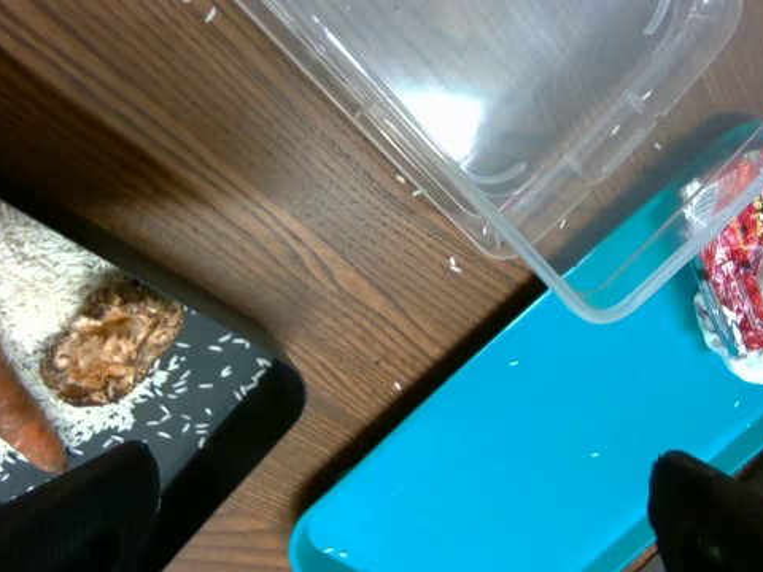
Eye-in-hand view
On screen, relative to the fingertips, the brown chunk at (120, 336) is higher.
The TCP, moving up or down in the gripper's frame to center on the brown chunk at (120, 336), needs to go 4 cm down.
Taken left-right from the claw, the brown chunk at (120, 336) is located 12 cm to the left.
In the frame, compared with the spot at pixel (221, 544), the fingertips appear higher.
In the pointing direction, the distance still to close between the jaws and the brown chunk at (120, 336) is 12 cm.
